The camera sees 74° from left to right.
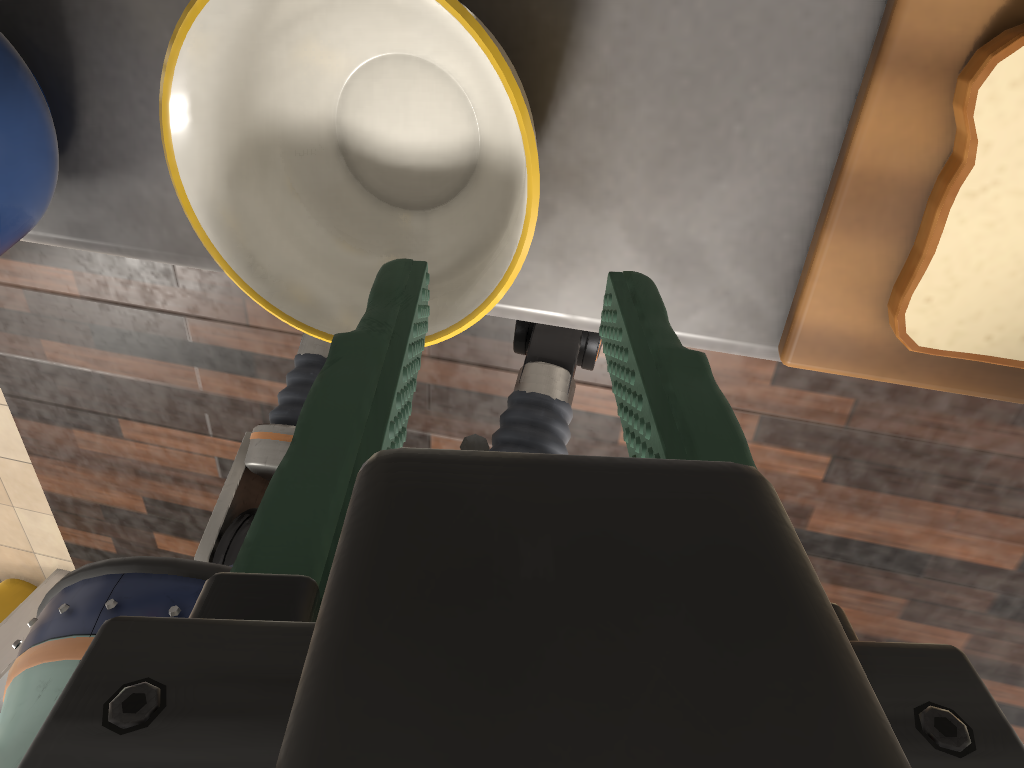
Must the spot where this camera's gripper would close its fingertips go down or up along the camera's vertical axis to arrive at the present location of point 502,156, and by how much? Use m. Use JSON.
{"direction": "up", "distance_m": 0.066}

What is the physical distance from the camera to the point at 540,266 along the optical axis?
0.985ft

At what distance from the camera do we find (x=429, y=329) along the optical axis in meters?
0.25

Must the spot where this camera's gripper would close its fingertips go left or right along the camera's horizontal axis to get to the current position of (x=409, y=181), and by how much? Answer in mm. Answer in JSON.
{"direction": "left", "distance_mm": 44}

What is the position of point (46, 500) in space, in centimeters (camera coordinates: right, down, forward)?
(-137.1, 34.3, 201.3)

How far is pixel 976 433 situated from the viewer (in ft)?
4.16

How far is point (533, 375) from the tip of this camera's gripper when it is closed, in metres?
0.60

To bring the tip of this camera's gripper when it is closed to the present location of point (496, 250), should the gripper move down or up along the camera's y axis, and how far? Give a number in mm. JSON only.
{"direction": "up", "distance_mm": 29}

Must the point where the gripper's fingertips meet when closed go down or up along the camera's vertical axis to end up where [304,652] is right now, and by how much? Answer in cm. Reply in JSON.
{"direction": "down", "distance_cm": 4.5}

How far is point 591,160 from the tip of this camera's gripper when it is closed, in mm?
128

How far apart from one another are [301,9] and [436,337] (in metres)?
0.12

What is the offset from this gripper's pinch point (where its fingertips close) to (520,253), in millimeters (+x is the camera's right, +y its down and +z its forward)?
(2, -22, 58)

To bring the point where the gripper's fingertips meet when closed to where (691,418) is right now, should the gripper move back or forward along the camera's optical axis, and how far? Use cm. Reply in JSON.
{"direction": "back", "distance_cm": 5.6}

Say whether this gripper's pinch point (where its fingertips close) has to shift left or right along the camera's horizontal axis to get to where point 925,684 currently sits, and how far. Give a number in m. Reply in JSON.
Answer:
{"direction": "right", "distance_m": 0.036}

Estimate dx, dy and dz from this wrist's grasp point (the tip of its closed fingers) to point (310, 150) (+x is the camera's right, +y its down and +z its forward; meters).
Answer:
(-0.084, -0.074, 0.113)

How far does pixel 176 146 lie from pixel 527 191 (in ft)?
0.41

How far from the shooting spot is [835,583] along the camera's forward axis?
152.9cm

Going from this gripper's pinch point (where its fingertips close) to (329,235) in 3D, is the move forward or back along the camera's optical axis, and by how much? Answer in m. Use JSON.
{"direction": "forward", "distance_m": 0.121}

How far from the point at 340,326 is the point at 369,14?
0.11 metres

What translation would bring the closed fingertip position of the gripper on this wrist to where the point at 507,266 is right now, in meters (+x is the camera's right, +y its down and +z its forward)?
(-0.003, -0.019, 0.065)
